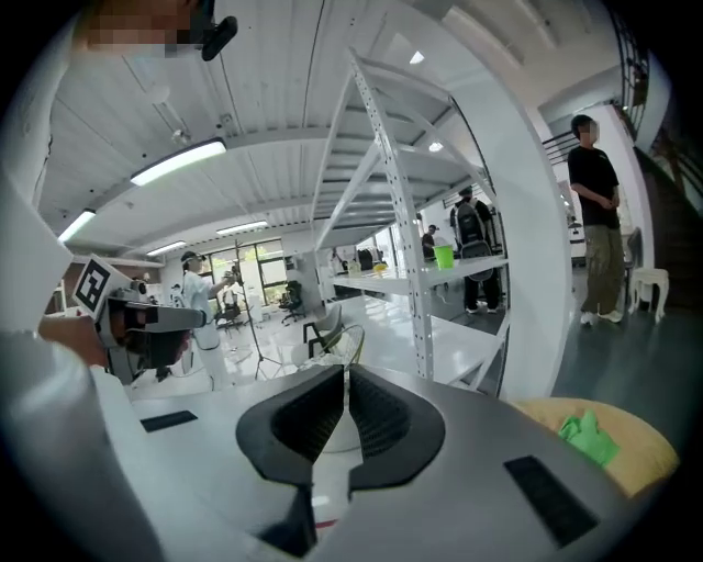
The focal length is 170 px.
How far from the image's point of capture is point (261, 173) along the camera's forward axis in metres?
2.235

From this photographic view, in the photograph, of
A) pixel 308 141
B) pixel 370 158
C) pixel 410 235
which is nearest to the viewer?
pixel 410 235

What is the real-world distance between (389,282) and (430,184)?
2.131 feet

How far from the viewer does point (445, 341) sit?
0.782 meters

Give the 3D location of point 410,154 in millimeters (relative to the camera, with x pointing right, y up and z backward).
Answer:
(205, 438, -477)

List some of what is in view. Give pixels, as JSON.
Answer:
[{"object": "table", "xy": [643, 456]}]

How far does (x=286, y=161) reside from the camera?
2138mm

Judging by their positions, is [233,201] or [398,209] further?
[233,201]

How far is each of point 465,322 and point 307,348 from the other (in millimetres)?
1761

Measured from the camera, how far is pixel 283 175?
8.052 feet

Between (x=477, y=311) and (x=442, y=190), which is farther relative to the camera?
(x=477, y=311)

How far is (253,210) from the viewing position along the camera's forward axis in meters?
3.063

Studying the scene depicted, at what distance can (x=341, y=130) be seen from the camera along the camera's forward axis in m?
0.750

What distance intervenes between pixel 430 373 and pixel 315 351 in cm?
98.3

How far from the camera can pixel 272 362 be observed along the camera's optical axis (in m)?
2.089

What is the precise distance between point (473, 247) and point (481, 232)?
8.74 inches

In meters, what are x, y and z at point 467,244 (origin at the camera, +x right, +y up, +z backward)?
(1.378, 0.424, -1.711)

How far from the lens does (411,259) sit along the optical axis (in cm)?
39.7
